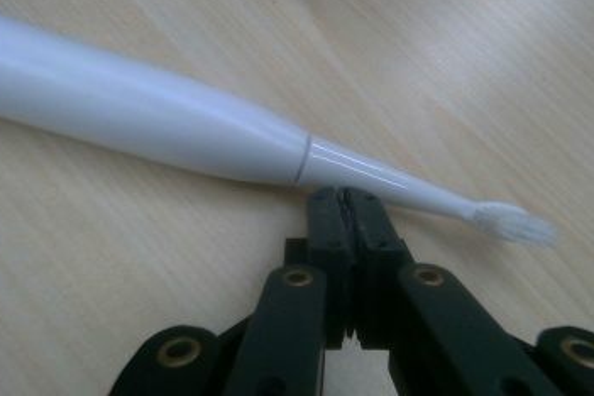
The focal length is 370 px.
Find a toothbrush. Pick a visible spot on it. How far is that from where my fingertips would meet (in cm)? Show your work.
Where the fingertips would meet: pixel (334, 221), depth ≈ 11.2 cm
Toothbrush: pixel (27, 77), depth ≈ 9.5 cm
Ahead = object depth - fingertip depth = 9.5 - 11.2 = -1.7 cm
Right of the fingertips ≈ -8.1 cm
Down from the fingertips ≈ -3.9 cm
Straight-line distance = sqrt(ahead^2 + right^2 + down^2) = sqrt((-1.7)^2 + (-8.1)^2 + (-3.9)^2) = 9.1 cm
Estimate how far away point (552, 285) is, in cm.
13.5
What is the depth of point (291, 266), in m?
0.074
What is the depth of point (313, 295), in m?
0.066
